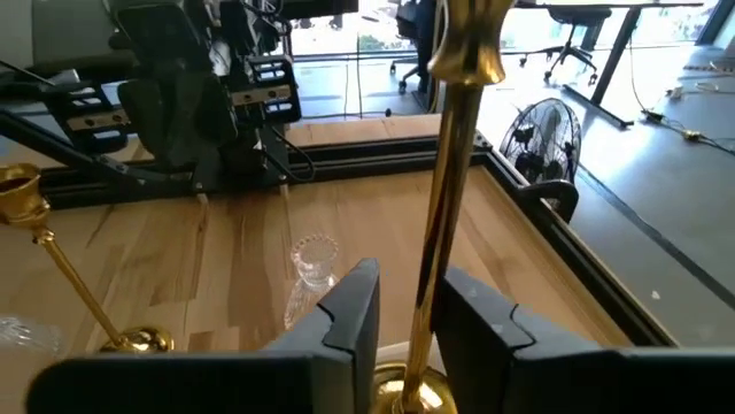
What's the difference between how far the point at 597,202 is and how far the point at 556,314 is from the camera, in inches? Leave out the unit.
66.0
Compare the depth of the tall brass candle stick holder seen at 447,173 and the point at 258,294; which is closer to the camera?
tall brass candle stick holder seen at 447,173
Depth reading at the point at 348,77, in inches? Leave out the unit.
129.2
